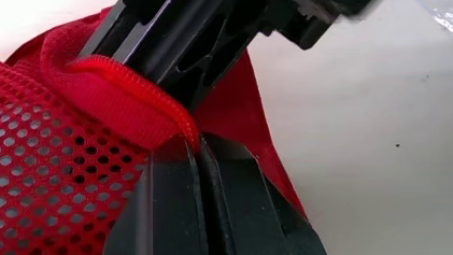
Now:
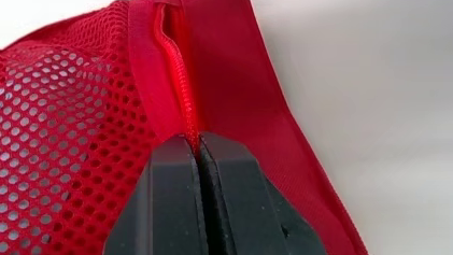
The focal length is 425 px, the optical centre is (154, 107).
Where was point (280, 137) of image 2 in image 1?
hidden
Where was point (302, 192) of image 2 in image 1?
hidden
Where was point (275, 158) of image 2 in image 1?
hidden
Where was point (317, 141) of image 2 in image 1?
hidden
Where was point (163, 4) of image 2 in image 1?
hidden
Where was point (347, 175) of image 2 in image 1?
hidden
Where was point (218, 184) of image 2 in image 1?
on the gripper
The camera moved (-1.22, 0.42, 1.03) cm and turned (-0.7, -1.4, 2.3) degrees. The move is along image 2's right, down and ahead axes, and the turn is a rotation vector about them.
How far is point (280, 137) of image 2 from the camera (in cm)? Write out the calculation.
Match in image 1: hidden, so can't triangulate
Depth by eye ≈ 14.1 cm
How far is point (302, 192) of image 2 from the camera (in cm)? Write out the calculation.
Match in image 1: hidden, so can't triangulate
Depth by eye ≈ 12.7 cm
